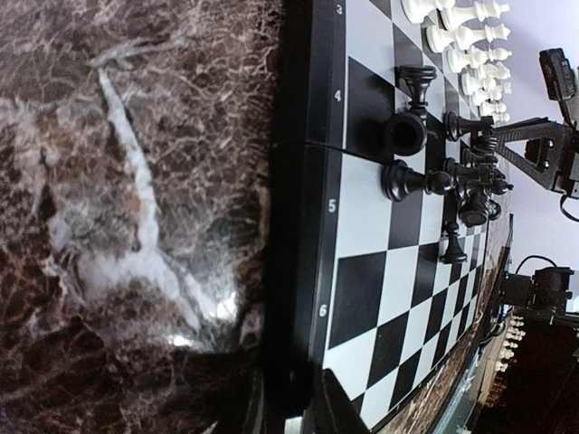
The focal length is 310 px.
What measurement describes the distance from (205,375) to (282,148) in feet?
0.236

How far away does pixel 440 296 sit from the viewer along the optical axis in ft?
0.581

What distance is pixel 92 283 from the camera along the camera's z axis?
0.061 meters

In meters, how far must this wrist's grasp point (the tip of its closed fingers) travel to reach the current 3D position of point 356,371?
0.034

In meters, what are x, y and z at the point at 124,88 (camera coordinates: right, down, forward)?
(-0.036, -0.030, 0.061)

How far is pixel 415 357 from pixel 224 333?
0.129 m

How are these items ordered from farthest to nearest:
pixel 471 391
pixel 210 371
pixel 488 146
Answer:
pixel 471 391 → pixel 488 146 → pixel 210 371

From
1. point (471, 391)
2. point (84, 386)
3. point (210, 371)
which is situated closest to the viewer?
point (84, 386)

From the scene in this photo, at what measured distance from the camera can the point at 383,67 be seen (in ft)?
0.363

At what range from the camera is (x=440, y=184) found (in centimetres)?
11.8

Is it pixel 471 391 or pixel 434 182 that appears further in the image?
pixel 471 391

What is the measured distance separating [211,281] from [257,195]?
0.092ft

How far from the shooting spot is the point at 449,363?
292 mm

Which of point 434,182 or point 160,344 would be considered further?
point 434,182

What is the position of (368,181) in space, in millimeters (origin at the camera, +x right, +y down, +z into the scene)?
(30, -13, 104)

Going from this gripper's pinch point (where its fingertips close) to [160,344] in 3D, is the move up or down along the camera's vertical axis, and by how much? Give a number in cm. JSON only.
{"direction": "up", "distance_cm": 2.1}

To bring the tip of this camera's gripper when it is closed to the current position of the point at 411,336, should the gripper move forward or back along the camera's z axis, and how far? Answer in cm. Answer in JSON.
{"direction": "forward", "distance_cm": 5.6}

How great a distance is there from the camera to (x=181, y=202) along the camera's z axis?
75 millimetres

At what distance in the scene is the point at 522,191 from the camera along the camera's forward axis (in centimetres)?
56.4

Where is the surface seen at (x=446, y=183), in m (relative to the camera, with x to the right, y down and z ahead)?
(0.069, -0.015, 0.118)

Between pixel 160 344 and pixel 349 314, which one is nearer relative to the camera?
pixel 160 344

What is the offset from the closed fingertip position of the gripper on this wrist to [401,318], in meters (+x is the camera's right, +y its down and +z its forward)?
(0.054, -0.006, 0.043)

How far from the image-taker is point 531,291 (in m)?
0.426

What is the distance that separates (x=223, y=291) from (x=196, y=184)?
31 millimetres

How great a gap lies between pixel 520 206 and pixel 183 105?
78.5cm

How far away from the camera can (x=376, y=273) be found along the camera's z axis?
4.47 inches
